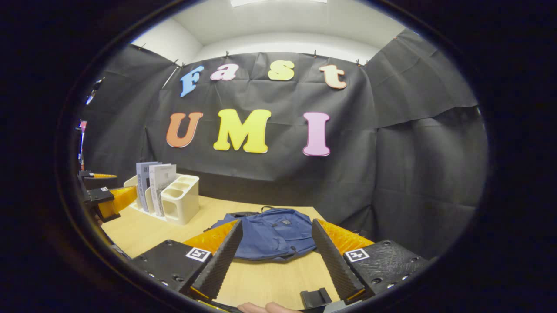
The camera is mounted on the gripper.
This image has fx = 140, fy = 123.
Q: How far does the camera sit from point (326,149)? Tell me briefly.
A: It's 78.2 cm away.
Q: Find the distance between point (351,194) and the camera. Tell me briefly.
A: It's about 78.6 cm away.
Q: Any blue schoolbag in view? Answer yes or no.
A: yes
